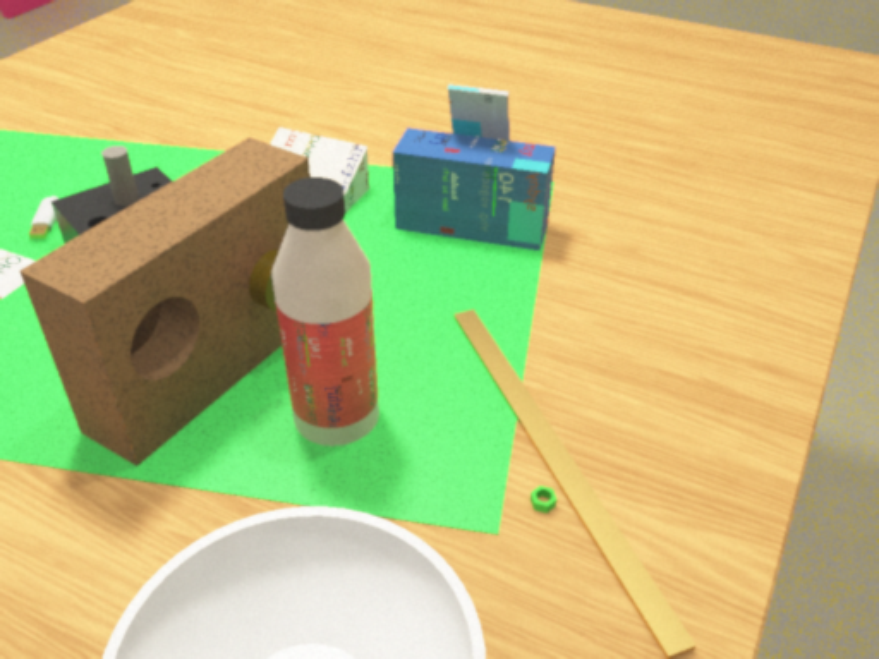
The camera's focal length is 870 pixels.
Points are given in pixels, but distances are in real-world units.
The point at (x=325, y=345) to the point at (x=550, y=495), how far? 14.8 cm.
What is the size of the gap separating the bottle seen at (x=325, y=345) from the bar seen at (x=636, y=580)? 7.5 cm.
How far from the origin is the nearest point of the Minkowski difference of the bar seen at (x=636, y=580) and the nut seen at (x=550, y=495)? 0.6 cm.
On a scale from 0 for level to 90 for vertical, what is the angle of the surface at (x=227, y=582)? 51 degrees.
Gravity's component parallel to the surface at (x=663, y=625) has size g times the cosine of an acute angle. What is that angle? 89 degrees.
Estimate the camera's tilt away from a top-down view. 50 degrees.
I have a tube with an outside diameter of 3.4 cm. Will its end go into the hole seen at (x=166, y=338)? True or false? True.
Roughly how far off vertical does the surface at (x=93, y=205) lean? 90 degrees.
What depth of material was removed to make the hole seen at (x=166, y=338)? 3.2 cm.
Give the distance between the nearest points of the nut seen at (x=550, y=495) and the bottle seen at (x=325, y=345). 10.4 cm.
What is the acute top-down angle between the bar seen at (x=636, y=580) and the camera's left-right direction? 69 degrees.
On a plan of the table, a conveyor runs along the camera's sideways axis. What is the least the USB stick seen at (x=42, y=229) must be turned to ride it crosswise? 6 degrees.
